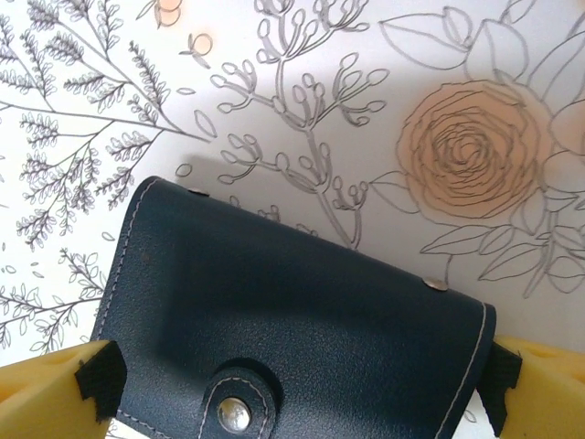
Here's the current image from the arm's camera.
Whether the snap strap located at column 236, row 409 is to the gripper's right. True or false?
false
Which way and how far, on each of its three axes, should the hand travel to reach the card holder located at column 292, row 311? Tell me briefly.
Travel 0.2 cm to the left, 1.1 cm up and 0.4 cm forward.
